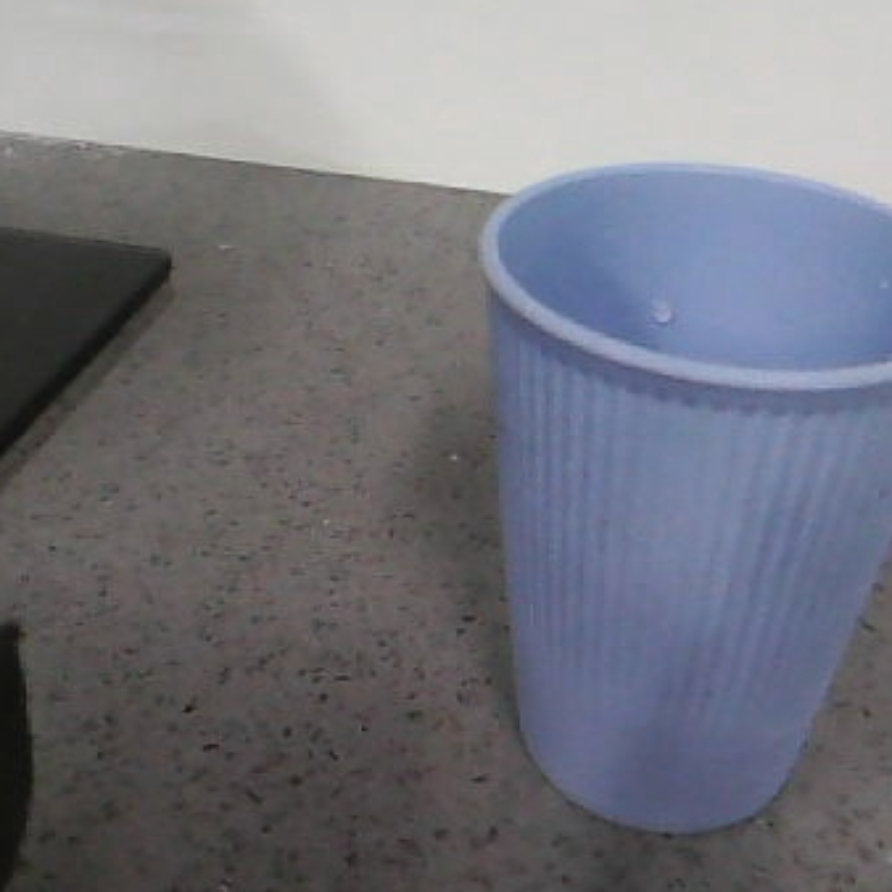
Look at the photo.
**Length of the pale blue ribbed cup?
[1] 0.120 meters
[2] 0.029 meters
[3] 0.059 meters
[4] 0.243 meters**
[1]

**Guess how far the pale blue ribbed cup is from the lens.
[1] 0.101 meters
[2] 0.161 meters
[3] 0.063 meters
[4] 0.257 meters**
[4]

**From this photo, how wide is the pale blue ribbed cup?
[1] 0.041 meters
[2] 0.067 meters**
[2]

